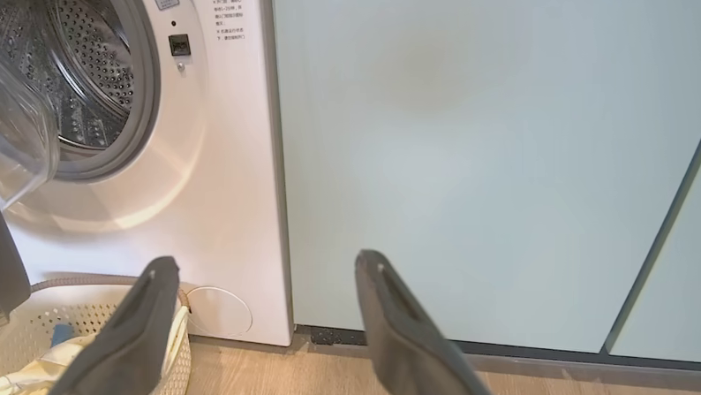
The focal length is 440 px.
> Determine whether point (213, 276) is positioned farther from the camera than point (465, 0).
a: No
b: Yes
b
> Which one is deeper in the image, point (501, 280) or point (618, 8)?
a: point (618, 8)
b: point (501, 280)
b
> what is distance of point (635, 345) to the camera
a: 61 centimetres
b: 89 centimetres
a
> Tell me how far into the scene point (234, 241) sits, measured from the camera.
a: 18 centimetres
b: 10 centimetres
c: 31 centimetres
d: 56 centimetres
d
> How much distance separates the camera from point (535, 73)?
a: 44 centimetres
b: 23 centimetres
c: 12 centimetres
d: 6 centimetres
a
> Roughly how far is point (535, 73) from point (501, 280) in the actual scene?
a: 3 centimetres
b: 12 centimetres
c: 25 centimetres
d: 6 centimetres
c
